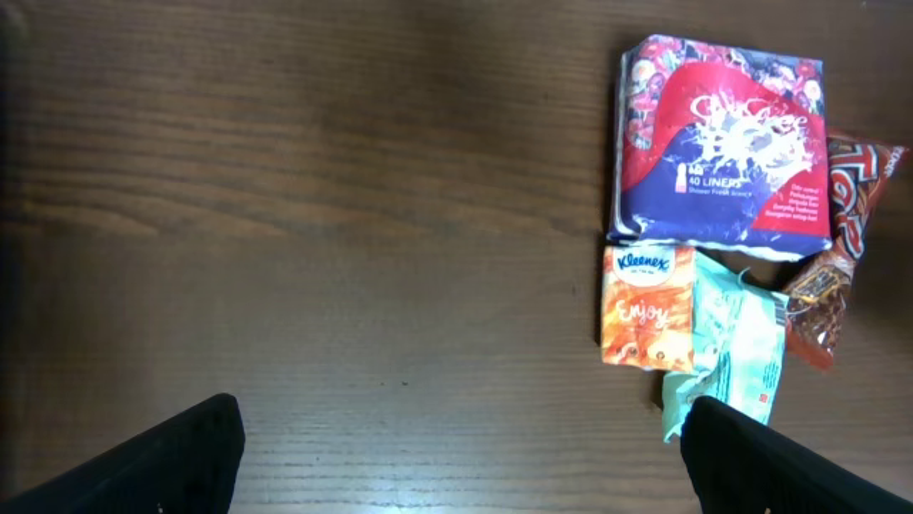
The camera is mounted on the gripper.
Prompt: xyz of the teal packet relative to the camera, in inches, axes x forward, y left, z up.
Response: (11.2, -6.8, -1.3)

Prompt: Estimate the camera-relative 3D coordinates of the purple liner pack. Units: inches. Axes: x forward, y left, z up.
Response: (10.4, -5.9, 2.6)

